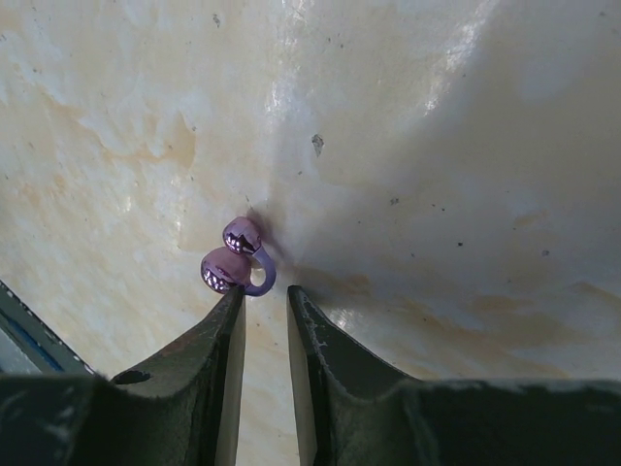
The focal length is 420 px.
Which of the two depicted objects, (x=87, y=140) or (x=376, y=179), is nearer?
(x=376, y=179)

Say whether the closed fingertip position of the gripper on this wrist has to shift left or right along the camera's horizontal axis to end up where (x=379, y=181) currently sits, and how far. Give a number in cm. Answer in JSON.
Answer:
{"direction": "right", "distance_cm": 3.3}

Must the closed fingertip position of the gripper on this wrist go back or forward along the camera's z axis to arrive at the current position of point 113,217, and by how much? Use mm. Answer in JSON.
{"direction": "forward", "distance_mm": 52}

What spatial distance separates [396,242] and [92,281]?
0.214 m

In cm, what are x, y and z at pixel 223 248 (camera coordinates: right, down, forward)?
(-3.1, 0.5, 14.5)

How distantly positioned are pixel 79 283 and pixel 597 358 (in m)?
0.280

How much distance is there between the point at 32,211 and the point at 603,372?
0.297m

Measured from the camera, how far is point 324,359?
3.29 inches

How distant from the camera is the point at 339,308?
0.142m

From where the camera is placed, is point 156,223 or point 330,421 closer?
point 330,421

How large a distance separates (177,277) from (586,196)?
0.528ft

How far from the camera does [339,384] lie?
67mm

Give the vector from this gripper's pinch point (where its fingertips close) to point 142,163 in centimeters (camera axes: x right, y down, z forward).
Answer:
(-5.3, -5.0, 1.7)

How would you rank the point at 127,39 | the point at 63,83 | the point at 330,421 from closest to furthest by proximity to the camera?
the point at 330,421 < the point at 127,39 < the point at 63,83

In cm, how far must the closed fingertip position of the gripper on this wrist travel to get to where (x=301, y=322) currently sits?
4.0

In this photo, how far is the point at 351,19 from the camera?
95 millimetres

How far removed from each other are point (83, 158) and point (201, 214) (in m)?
0.076

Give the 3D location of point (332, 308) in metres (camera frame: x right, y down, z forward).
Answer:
(0.007, 0.026, 0.144)

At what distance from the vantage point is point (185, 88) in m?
0.132

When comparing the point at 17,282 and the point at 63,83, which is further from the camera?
the point at 17,282

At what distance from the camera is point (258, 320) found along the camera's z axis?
6.78 inches

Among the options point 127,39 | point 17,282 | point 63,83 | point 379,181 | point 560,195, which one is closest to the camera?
point 560,195

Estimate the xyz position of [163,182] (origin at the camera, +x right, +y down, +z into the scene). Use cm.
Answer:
(-5.9, -2.0, 16.3)

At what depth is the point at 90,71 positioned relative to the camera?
155 mm

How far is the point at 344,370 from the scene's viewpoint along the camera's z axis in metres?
0.077

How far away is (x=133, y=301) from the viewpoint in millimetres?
235

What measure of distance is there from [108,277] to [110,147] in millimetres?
96
